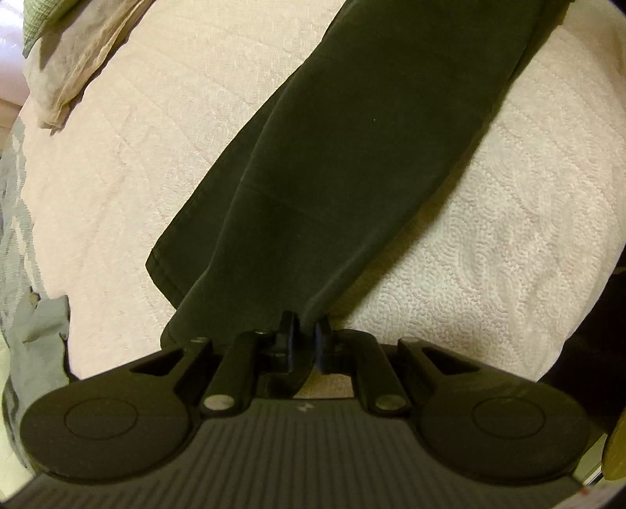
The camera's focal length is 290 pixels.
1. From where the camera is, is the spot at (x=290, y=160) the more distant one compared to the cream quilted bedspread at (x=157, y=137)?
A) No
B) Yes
A
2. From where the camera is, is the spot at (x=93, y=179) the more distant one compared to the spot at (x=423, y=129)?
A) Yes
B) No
A
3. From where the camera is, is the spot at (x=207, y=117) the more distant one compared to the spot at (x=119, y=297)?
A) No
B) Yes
A
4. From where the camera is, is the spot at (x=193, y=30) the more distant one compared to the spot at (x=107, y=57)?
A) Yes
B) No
B
